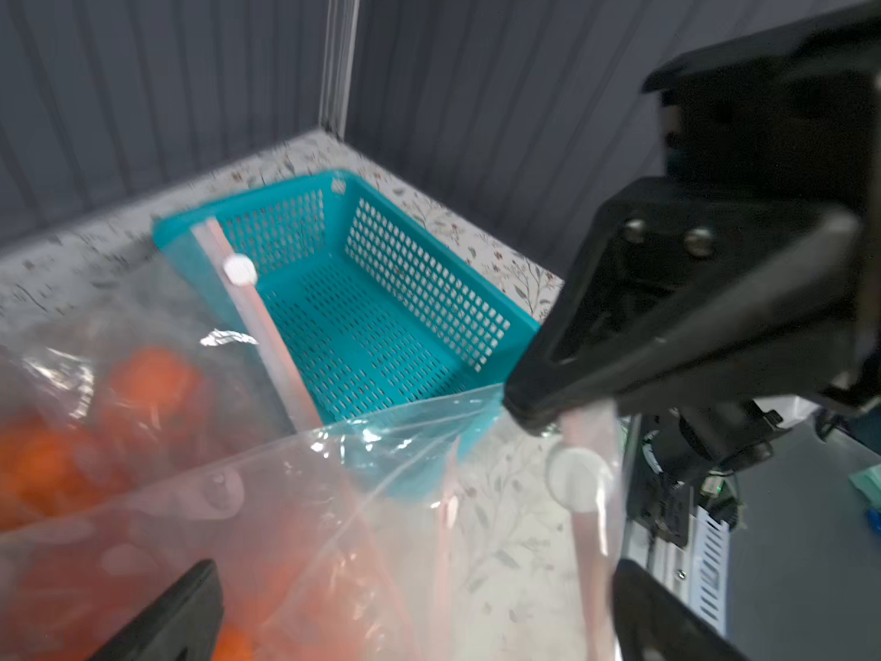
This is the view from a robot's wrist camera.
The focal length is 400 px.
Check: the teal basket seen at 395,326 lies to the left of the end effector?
yes
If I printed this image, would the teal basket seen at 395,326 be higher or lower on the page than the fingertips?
higher
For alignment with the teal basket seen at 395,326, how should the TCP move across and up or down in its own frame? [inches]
0.9 inches left and 4.7 inches down
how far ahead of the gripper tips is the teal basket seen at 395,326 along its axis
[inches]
16.6 inches
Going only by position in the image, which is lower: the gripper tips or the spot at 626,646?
the spot at 626,646
